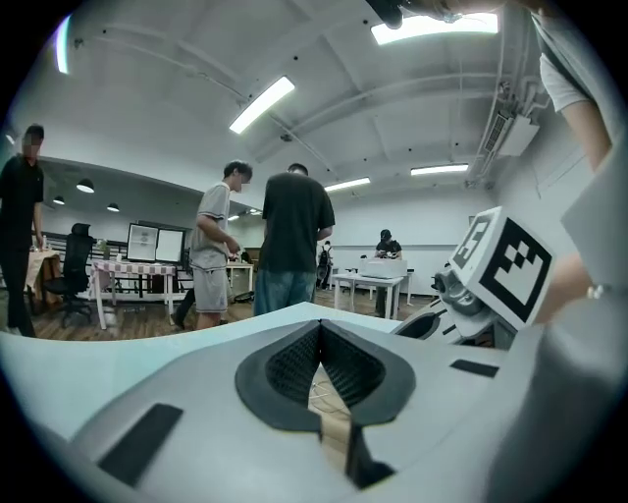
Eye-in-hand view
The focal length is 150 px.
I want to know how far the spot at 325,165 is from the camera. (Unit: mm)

~3485 mm.

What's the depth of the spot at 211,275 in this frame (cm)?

~87.6 cm.

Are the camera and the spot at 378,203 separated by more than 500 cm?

No.

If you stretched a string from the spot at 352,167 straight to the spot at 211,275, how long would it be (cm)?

~379.2 cm.

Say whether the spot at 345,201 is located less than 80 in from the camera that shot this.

No.

